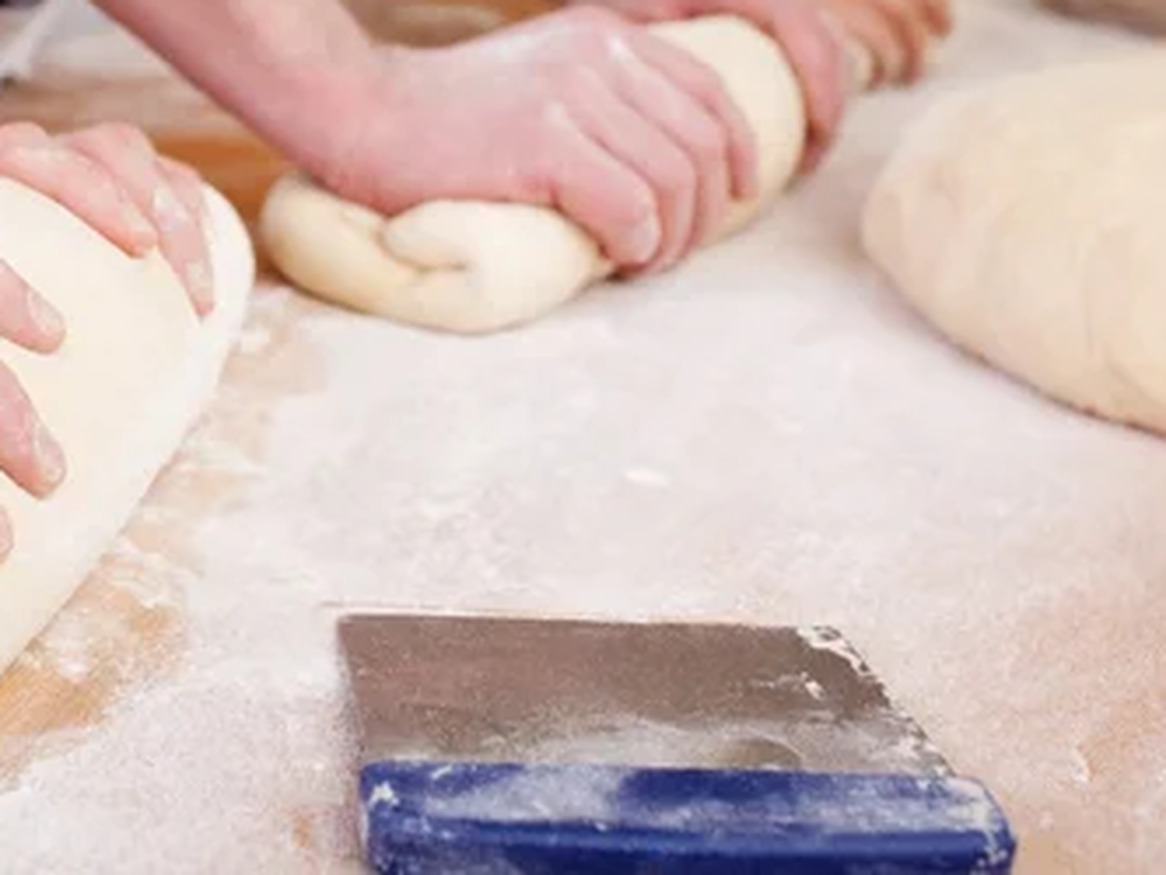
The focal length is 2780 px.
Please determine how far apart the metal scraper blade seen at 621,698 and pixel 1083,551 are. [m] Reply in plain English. Straight-line distance, the metal scraper blade seen at 621,698 to pixel 1083,551: 0.164m.
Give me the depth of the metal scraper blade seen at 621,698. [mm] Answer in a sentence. The metal scraper blade seen at 621,698 sits 590mm from the camera.
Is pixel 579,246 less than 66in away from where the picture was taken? yep
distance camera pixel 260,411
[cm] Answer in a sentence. In this image, the depth of pixel 260,411 is roughly 75.7cm.
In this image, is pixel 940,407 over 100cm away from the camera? nope
